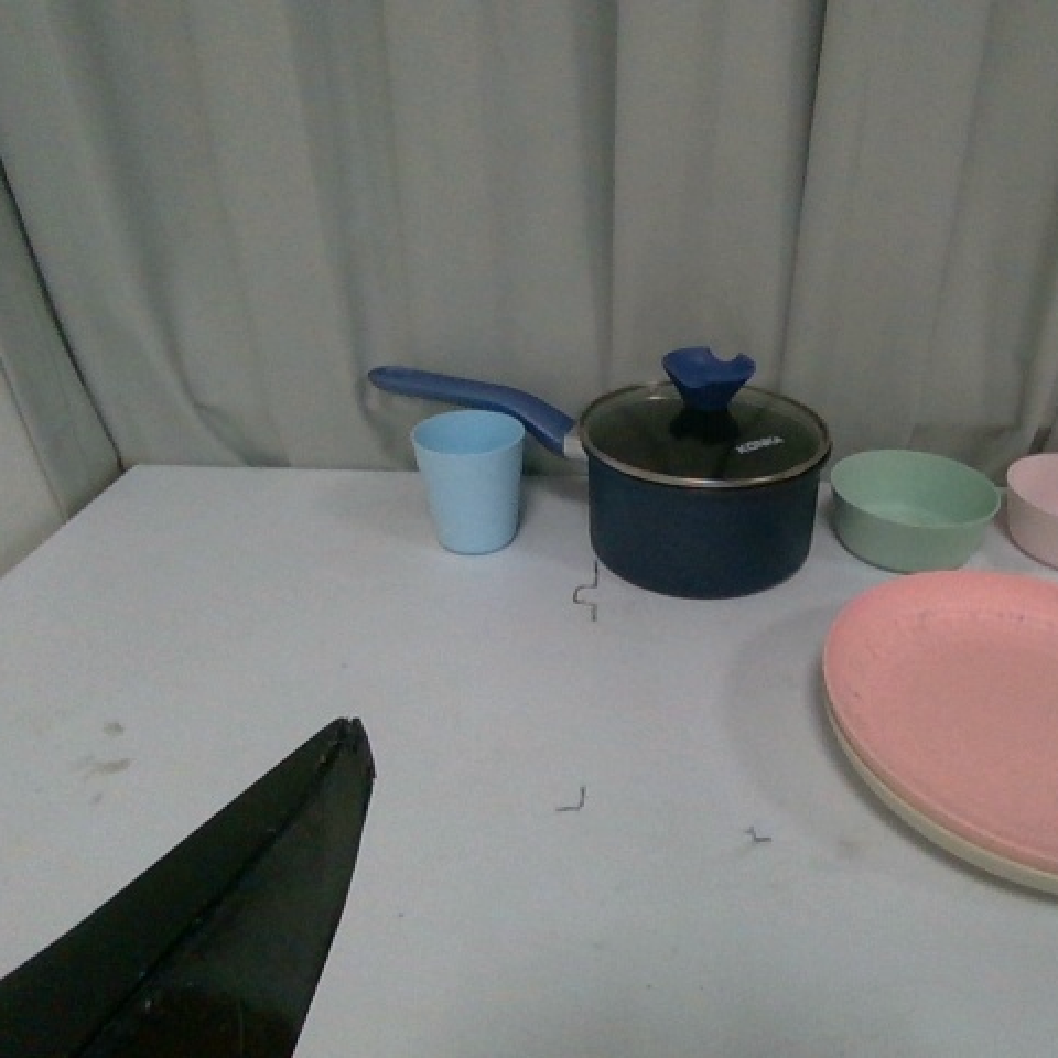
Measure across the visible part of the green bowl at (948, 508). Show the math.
Real size ≈ 11.3 cm
Edge pixels: (834, 511), (995, 511)
Size in pixels = 995 - 834 = 161 px
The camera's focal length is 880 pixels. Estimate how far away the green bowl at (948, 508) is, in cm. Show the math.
Distance from the camera = focal length * real size / size in pixels = 880 * 11.3 / 161 = 61.8 cm
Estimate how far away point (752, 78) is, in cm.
53.8
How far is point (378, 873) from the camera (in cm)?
38.8
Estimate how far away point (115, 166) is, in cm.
57.3
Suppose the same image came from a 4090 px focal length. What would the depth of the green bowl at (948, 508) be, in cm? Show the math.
Distance from the camera = focal length * real size / size in pixels = 4090 * 11.3 / 161 = 287.1 cm
